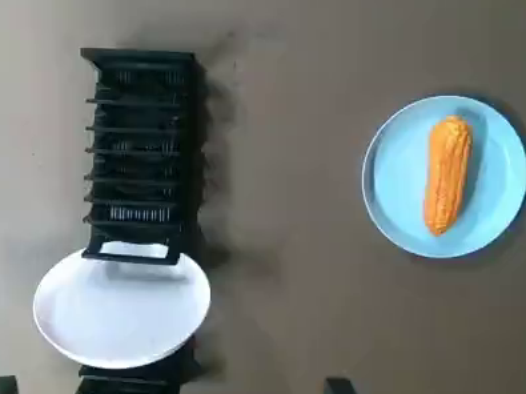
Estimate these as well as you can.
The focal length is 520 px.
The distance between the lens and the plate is 60.6 cm.
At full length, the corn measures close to 13.1 cm.
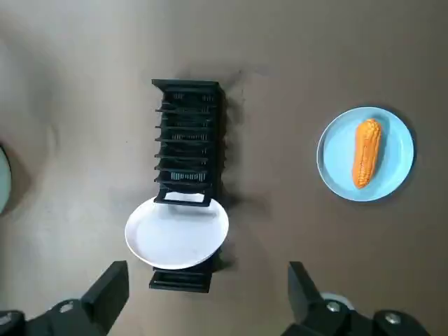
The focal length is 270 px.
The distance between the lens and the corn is 50.2 cm.
